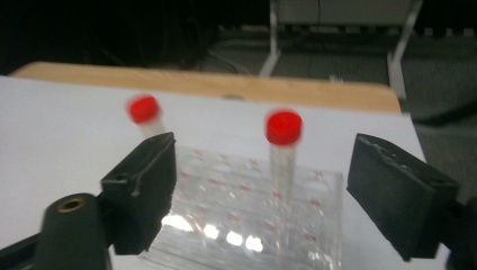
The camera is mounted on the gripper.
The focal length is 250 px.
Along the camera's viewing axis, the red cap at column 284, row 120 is 13.4 cm out.
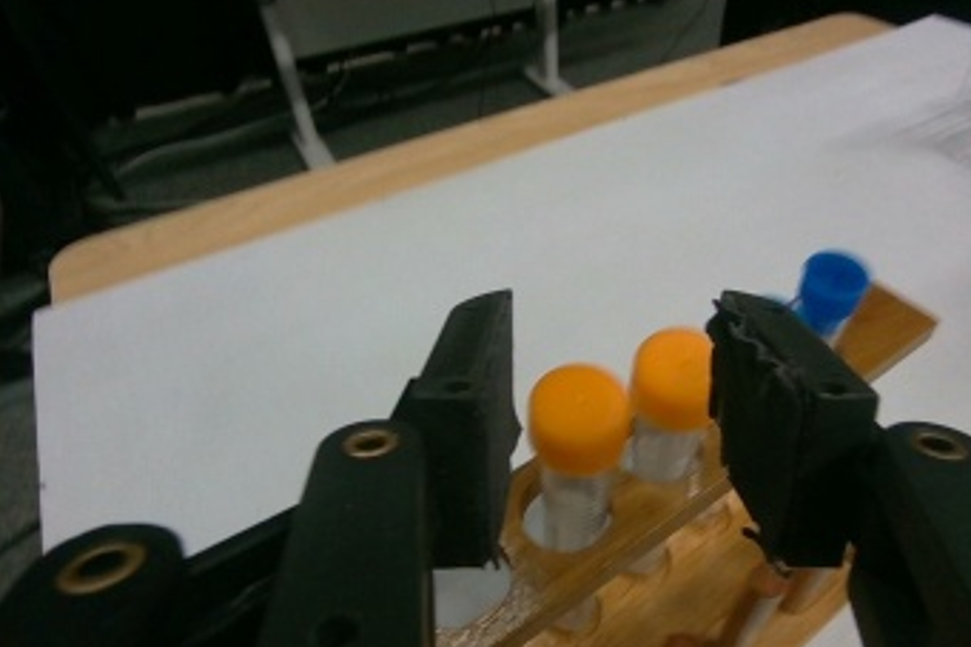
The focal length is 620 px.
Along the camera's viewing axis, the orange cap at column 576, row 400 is 12.3 cm out.
